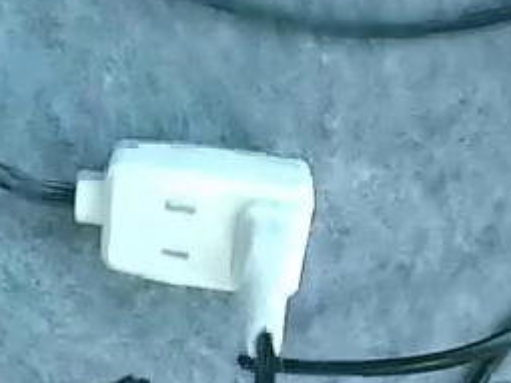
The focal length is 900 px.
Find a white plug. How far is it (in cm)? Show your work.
Location: (191, 215)
Opposite edges: (103, 228), (303, 258)
Size in pixels = √((303 − 103)² + (258 − 228)²) = 202 px
True size ≈ 4.7 cm
Depth = focal length × true size / size in pixels = 900 × 4.7 / 202 = 20.9 cm
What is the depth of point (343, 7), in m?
0.216
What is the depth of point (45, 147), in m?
0.224
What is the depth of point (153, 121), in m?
0.222
